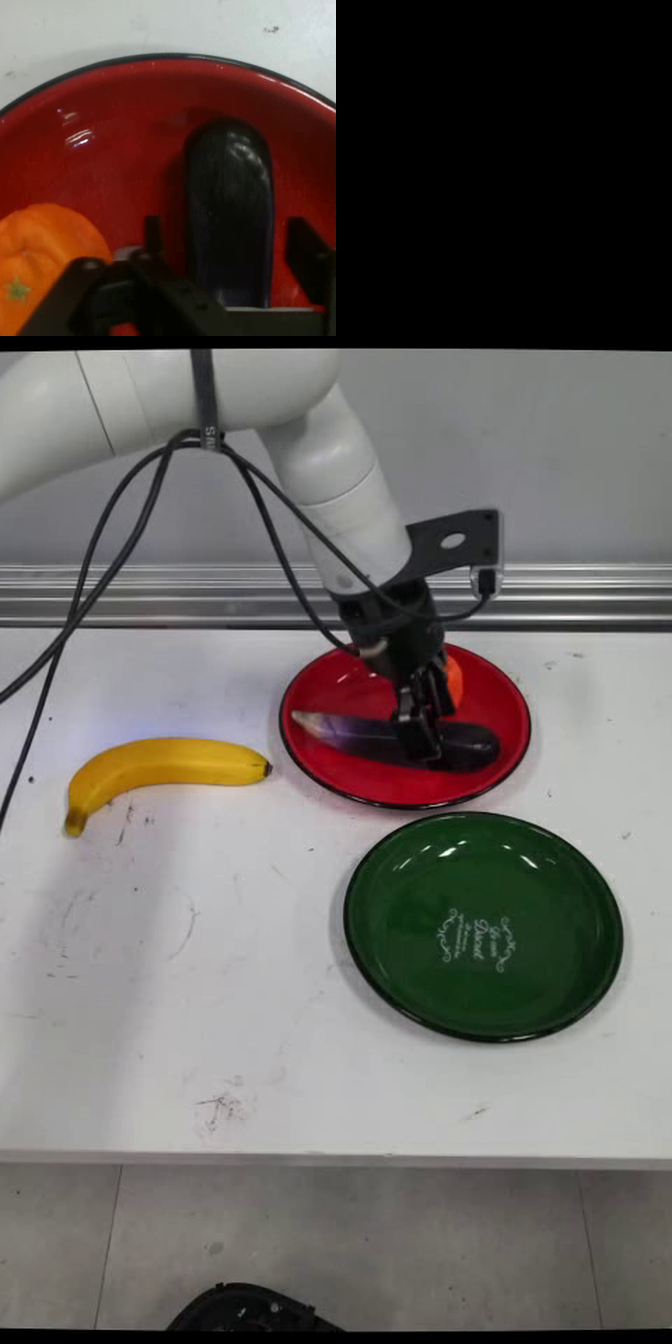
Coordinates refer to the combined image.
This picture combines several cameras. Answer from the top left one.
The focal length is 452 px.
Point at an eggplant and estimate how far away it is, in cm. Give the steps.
Pixel: (229, 163)
Opposite edges: (187, 213), (274, 213)
Size in pixels = 274 − 187 = 87 px
True size ≈ 3.5 cm
Depth = focal length × true size / size in pixels = 452 × 3.5 / 87 = 18.2 cm
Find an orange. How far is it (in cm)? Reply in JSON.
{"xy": [31, 257], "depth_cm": 18.0}
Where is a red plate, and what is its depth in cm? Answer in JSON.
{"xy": [95, 119], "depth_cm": 22.3}
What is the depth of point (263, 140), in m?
0.194
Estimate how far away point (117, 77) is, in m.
0.207
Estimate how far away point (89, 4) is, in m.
0.245
